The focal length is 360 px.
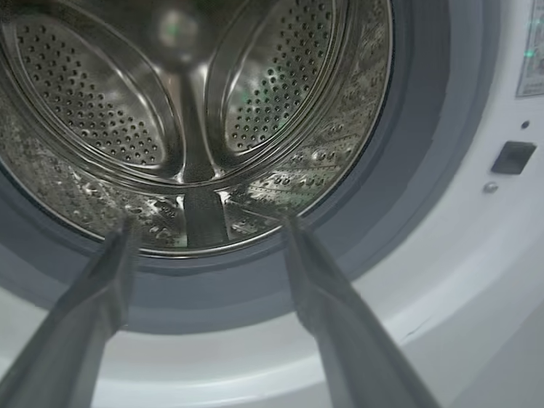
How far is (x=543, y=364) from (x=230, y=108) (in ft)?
2.526

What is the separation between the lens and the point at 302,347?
329 mm

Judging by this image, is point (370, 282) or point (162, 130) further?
point (162, 130)

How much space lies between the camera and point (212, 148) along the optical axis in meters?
0.636

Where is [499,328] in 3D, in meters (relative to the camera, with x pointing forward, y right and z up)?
(0.338, 0.197, -0.109)

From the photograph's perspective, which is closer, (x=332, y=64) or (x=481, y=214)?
(x=481, y=214)

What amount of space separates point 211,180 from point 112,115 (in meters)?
0.207

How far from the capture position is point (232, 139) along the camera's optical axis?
0.638 metres

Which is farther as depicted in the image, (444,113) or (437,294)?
(437,294)

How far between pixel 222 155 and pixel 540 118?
482 millimetres

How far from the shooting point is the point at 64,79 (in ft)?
1.681

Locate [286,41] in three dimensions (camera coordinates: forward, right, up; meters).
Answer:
(0.570, 0.020, 0.256)

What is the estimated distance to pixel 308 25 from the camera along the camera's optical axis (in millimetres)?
566

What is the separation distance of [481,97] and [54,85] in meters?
0.555

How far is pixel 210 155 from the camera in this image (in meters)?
0.642

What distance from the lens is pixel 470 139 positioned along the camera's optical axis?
23.8 cm

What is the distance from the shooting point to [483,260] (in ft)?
0.960

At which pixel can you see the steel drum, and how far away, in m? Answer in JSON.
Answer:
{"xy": [177, 98], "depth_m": 0.563}
